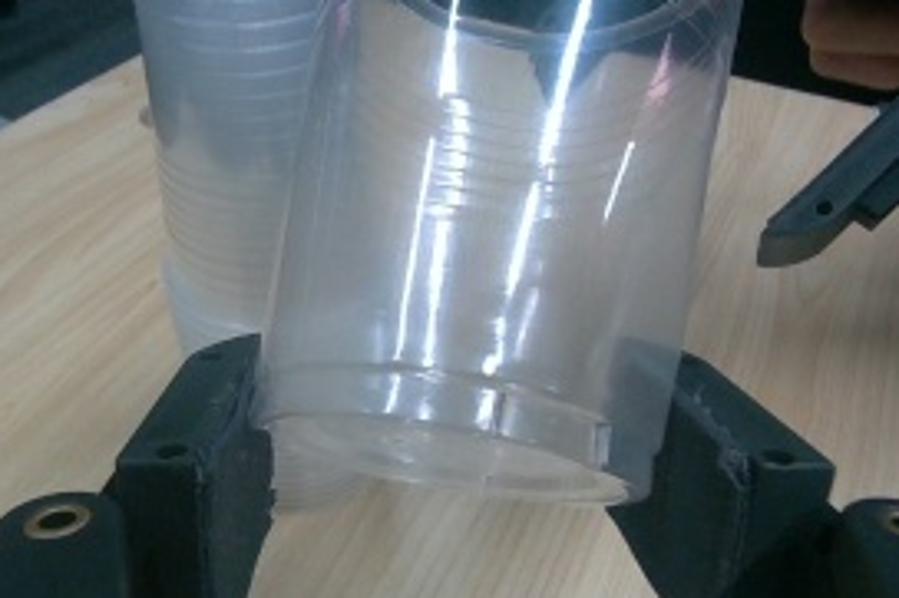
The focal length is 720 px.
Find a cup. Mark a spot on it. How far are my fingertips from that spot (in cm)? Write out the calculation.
Where the fingertips would meet: pixel (434, 418), depth: about 11.4 cm
Cup: pixel (484, 295), depth: about 7.5 cm
Forward = object depth - fingertip depth = 7.5 - 11.4 = -3.9 cm
Right of the fingertips: about 0.2 cm
Down from the fingertips: about -1.5 cm
Distance = sqrt(forward^2 + right^2 + down^2) = sqrt((-3.9)^2 + 0.2^2 + (-1.5)^2) = 4.2 cm
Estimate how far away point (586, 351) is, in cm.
7.7
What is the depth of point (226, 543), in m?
0.079
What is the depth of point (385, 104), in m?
0.077
